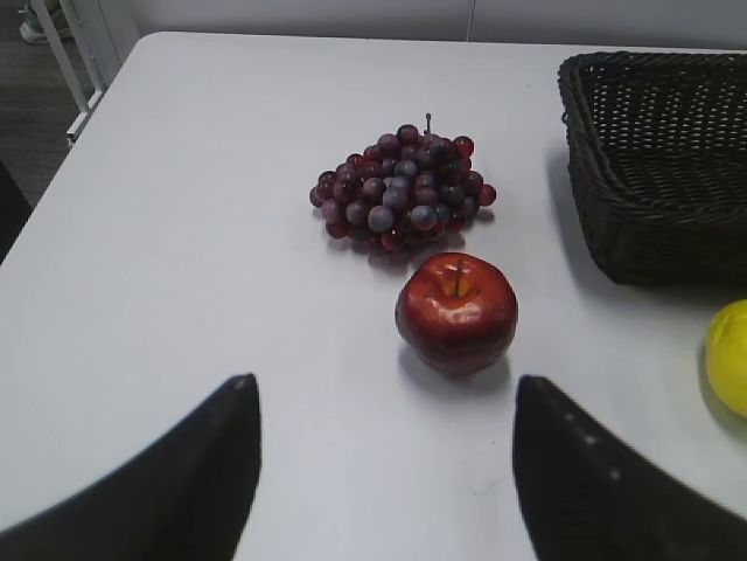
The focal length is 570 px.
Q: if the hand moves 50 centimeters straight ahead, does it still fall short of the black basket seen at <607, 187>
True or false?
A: False
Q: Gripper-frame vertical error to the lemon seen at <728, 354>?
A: Down: 0.094 meters
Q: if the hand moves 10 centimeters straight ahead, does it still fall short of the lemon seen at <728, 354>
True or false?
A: True
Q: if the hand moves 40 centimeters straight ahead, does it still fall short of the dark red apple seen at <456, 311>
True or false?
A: False
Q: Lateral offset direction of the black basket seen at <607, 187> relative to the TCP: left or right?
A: Right
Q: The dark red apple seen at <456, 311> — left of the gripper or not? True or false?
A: False
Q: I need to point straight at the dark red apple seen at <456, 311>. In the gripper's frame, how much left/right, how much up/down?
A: Right: 0.042 meters; down: 0.063 meters
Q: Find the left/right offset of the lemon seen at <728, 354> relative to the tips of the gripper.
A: Right: 0.201 meters
